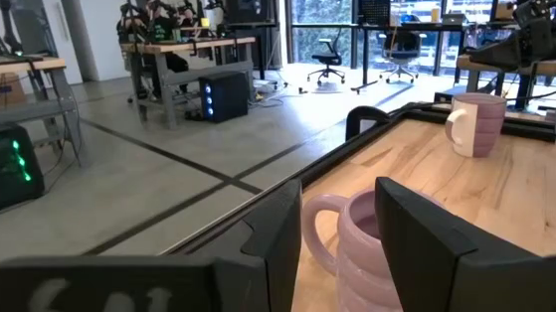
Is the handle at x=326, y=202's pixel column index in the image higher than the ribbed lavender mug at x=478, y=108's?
no
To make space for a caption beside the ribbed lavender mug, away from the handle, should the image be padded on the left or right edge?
right
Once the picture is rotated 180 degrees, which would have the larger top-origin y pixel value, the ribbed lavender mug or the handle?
the ribbed lavender mug
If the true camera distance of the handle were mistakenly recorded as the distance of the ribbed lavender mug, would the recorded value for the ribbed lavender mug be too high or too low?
too low
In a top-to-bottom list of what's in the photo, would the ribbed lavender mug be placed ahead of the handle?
yes
